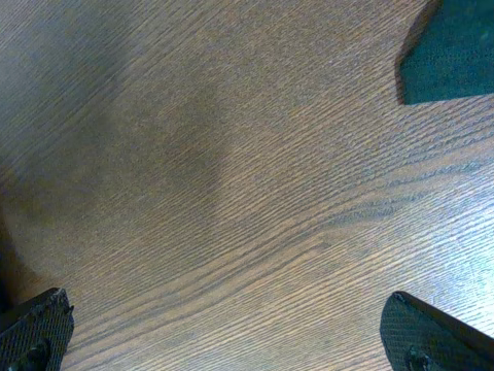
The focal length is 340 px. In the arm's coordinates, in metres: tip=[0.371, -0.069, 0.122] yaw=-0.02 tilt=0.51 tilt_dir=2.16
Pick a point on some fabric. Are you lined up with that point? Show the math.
Fabric: at (484, 52)
Where the gripper would land: (287, 233)
Offset right in the image: about 0.108 m
Offset up in the image: about 0.107 m
Image right, in the arm's axes = (cos(yaw), sin(yaw)) = (cos(-0.02), sin(-0.02)) = (1.000, -0.020)
Image up, in the arm's axes = (-sin(yaw), cos(yaw)) = (0.020, 1.000)
Move = offset right * image right + offset up * image up = 0.108 * (1.000, -0.020) + 0.107 * (0.020, 1.000) = (0.110, 0.105) m
Goal = tip + move = (0.371, -0.069) + (0.110, 0.105) = (0.481, 0.036) m
Distance to move = sqrt(0.110^2 + 0.105^2) = 0.152 m
Lined up (within 0.02 m)? 0.152 >= 0.02, so no
